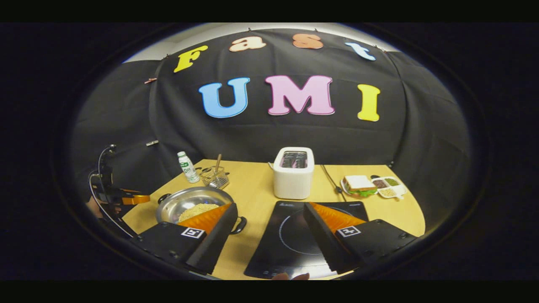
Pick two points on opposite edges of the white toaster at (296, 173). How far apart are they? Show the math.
True size ≈ 10.9 cm
Endpoints: (273, 173), (313, 173)
Size in pixels = 313 − 273 = 40 px
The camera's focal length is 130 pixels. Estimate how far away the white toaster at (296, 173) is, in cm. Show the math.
Distance = focal length × true size / size in pixels = 130 × 10.9 / 40 = 35.4 cm
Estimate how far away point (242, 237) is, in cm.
26.0
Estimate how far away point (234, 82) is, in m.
0.588
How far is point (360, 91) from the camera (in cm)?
44.6
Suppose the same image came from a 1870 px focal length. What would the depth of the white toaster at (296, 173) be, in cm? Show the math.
Distance = focal length × true size / size in pixels = 1870 × 10.9 / 40 = 509.6 cm
